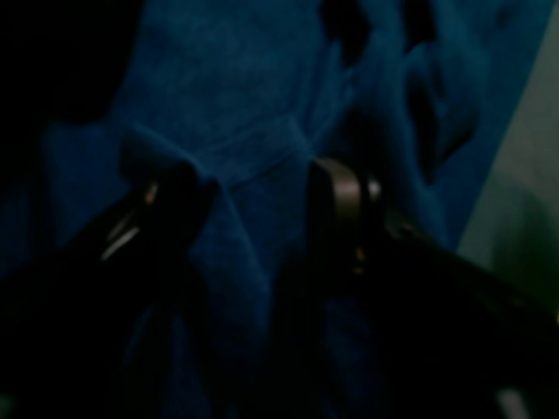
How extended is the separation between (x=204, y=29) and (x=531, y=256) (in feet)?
0.739

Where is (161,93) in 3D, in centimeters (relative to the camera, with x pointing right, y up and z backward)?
(-5.3, 5.2, -13.9)

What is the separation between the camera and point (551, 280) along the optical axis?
0.202 meters

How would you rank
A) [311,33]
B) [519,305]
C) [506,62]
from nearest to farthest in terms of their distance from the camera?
[519,305]
[311,33]
[506,62]

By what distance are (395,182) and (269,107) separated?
0.070 meters

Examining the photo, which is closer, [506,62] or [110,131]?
[110,131]

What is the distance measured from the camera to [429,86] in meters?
0.177

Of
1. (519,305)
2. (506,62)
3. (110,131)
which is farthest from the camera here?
(506,62)

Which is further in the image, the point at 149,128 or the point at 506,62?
the point at 506,62

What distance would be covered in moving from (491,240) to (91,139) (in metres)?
0.215

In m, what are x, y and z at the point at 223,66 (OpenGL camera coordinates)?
(-0.027, 0.068, -0.150)

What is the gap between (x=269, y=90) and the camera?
0.156 meters

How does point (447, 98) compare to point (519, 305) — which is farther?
point (447, 98)

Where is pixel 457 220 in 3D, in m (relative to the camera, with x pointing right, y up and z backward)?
(0.099, -0.006, -0.182)

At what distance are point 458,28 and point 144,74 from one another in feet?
0.583

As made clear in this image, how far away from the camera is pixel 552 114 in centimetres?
22.3

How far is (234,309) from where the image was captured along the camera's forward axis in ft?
0.434

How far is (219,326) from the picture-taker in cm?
13.1

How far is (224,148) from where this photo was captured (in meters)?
0.145

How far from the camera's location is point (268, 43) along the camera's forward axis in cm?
15.9

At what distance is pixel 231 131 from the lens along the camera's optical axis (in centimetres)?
14.7

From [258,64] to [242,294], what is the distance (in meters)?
0.110

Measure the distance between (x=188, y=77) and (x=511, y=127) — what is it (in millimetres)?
199
